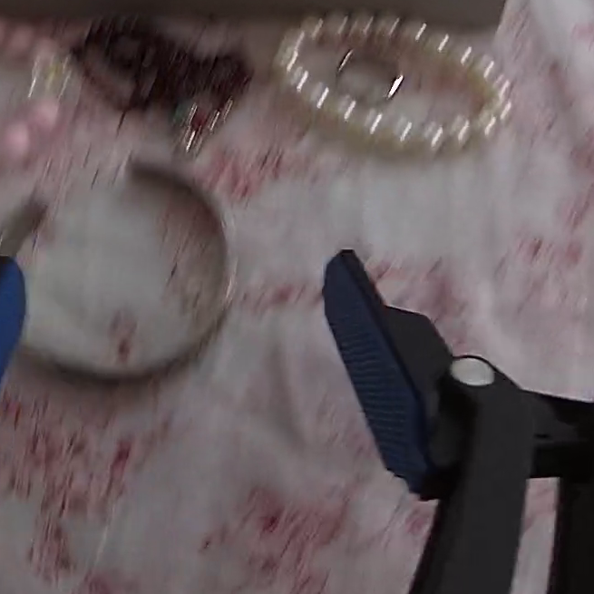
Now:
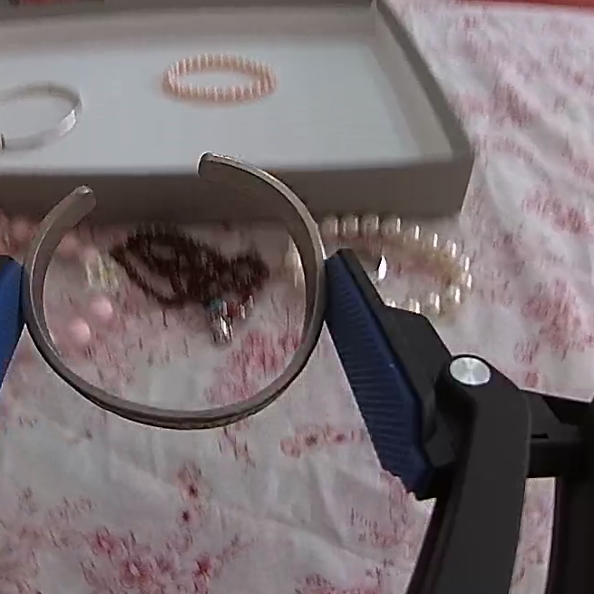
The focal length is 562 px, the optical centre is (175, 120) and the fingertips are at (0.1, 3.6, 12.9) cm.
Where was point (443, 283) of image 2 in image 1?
[474, 106]
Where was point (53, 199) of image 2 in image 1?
out of view
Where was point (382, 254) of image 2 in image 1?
[399, 62]
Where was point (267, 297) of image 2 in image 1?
[249, 104]
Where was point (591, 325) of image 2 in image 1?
out of view
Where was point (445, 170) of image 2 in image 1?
out of view
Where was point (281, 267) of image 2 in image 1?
[270, 67]
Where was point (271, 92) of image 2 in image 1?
out of view
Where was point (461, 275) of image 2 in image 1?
[496, 100]
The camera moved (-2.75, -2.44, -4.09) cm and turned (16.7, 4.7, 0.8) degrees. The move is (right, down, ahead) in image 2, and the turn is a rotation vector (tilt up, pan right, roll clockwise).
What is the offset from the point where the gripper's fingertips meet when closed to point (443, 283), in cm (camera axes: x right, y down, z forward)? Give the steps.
Match in image 1: (474, 106)
Lens distortion: too large to triangulate
Estimated depth ~ 20.7 cm
Right of the camera ~ 11.1 cm
Down from the camera ~ 6.8 cm
From the fingertips = (right, down, depth) - fingertips = (11.1, 6.8, 20.7) - (0.1, 3.6, 12.9) = (11.0, 3.2, 7.8) cm
Is that point where the fingertips would close? no
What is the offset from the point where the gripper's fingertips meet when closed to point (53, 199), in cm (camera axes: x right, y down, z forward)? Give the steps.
Match in image 1: out of view, so can't triangulate
Estimated depth ~ 24.8 cm
Right of the camera ~ -5.5 cm
Down from the camera ~ 3.6 cm
From the fingertips = (right, down, depth) - fingertips = (-5.5, 3.6, 24.8) - (0.1, 3.6, 12.9) = (-5.6, 0.0, 11.9) cm
Is that point where the fingertips would close? no
